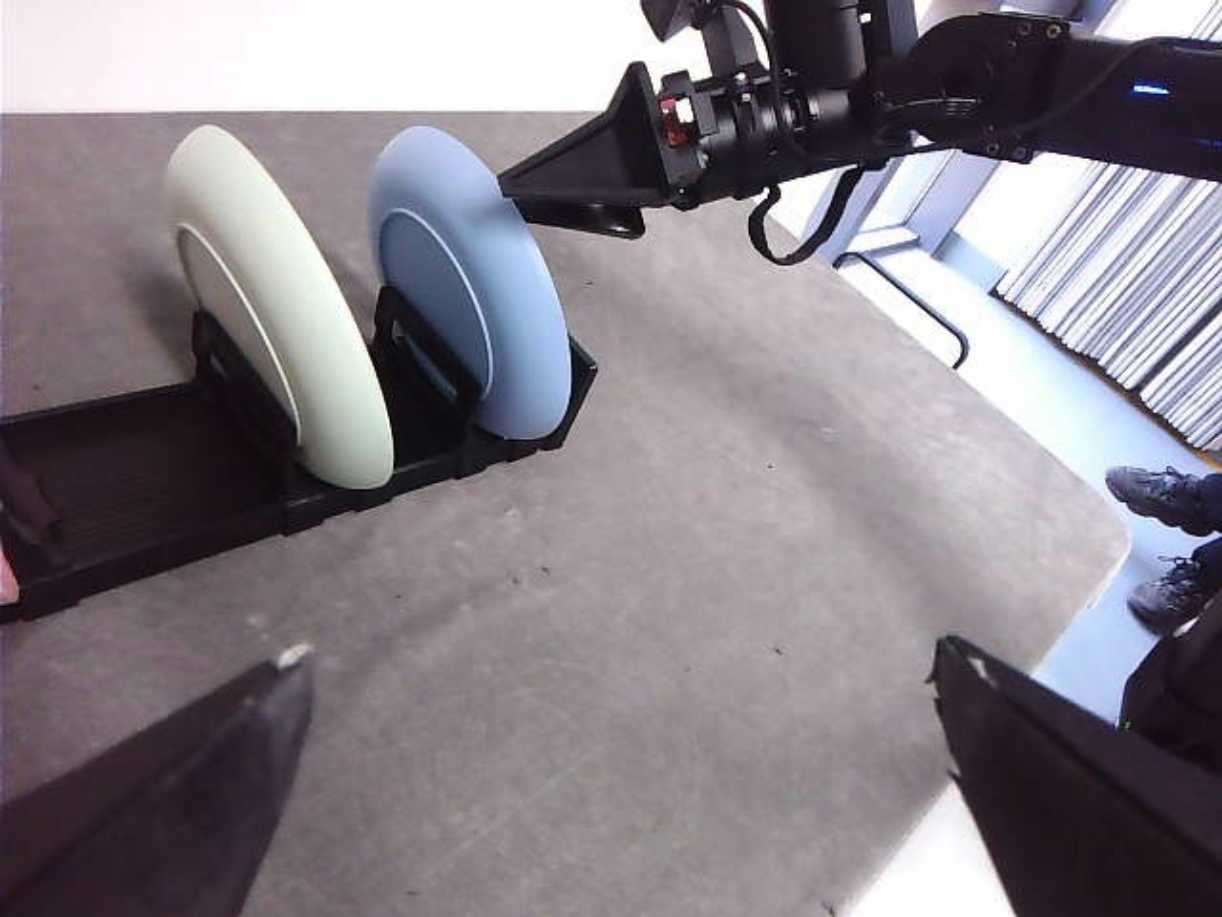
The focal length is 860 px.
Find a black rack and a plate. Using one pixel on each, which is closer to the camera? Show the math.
Black rack: pixel (125, 488), depth ≈ 46.8 cm
Plate: pixel (256, 268), depth ≈ 37.5 cm
Depths: 37.5 < 46.8
Closer: plate
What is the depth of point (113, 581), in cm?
43.0
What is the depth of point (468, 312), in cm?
48.7
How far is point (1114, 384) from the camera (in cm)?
341.3
